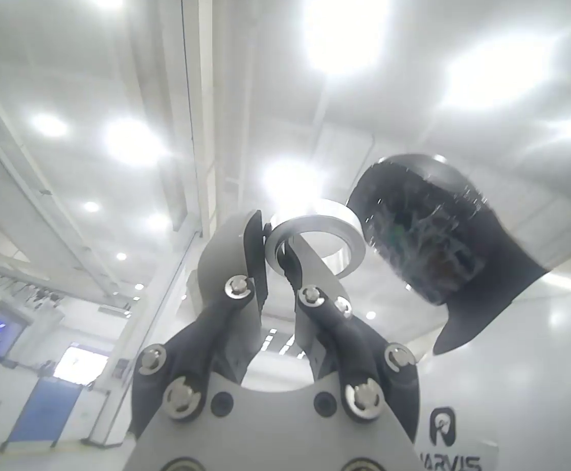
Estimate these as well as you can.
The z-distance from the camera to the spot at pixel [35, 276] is 5.60 meters.
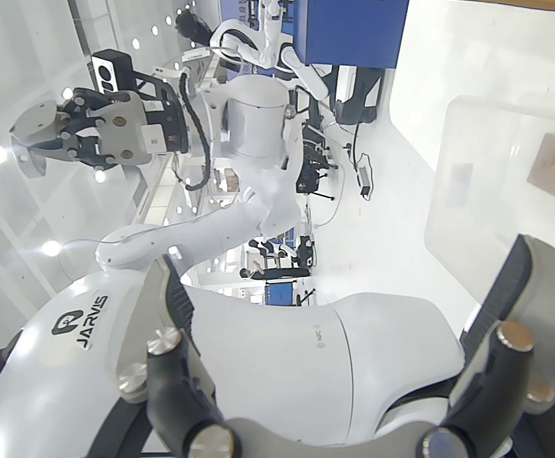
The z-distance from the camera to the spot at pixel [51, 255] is 4.56 meters.
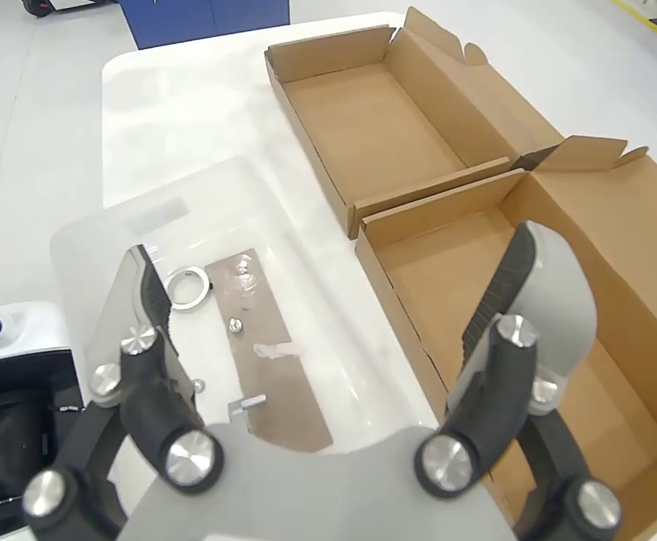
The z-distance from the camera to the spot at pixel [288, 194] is 0.44 meters.
